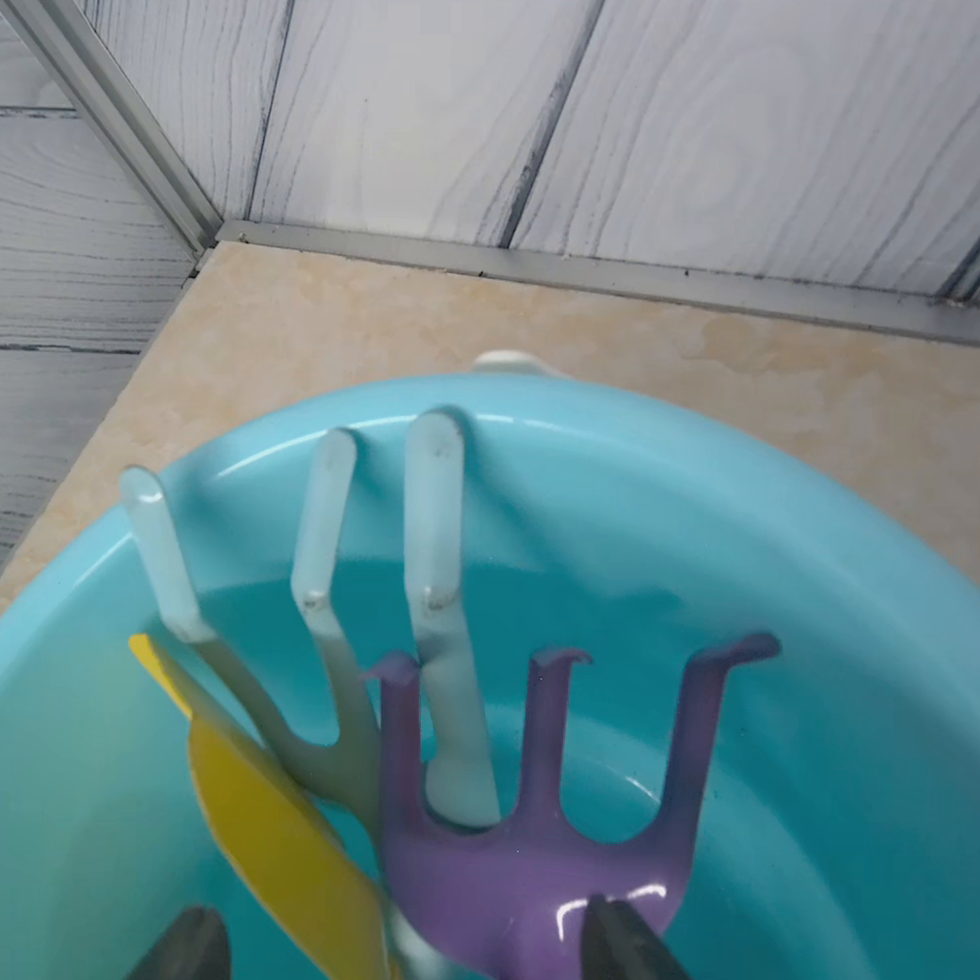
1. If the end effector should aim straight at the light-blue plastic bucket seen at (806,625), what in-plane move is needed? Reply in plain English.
The move is 6.4 cm right and 2.7 cm up.
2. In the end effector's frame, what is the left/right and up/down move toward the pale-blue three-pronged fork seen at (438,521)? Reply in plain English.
Move 0.5 cm right and 3.7 cm up to align with the pale-blue three-pronged fork seen at (438,521).
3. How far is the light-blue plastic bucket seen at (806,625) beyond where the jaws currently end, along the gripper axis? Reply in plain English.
Close to 2.8 cm.
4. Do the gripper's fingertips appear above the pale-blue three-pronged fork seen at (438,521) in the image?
No.
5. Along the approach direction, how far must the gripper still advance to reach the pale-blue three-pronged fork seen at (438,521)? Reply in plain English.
Close to 4.3 cm.
